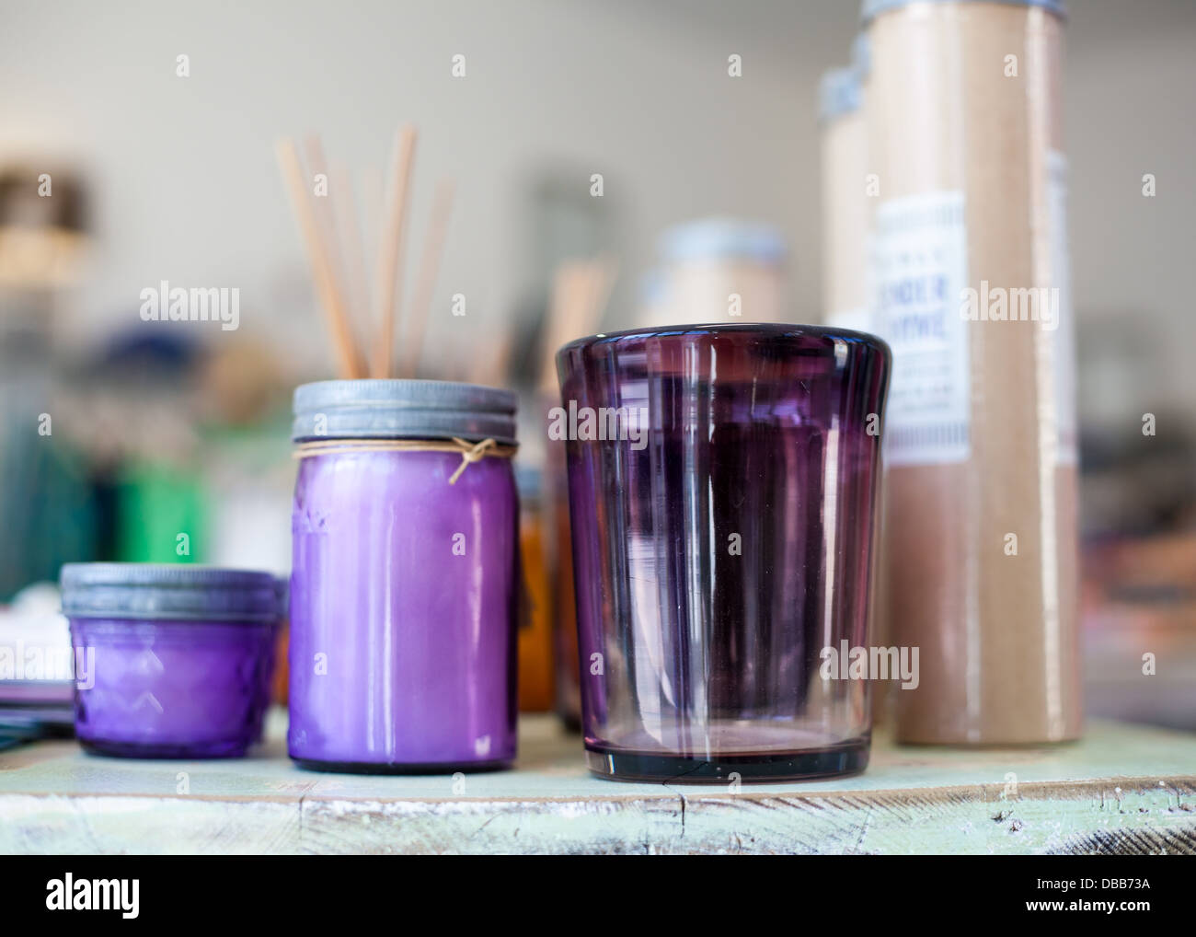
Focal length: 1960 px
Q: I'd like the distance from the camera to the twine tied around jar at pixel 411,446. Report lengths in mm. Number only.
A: 649
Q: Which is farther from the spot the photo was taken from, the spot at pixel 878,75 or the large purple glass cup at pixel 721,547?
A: spot at pixel 878,75
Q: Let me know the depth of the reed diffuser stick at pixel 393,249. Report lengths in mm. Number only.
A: 703
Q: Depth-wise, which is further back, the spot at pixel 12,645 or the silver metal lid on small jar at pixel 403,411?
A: spot at pixel 12,645
